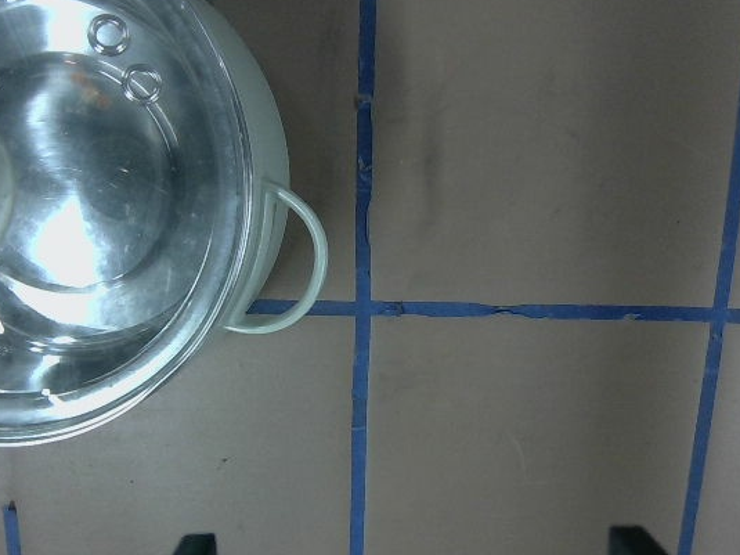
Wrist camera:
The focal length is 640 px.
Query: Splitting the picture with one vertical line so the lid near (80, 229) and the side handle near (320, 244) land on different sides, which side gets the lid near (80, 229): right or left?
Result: left
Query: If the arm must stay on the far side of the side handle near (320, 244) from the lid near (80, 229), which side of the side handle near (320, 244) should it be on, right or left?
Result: right
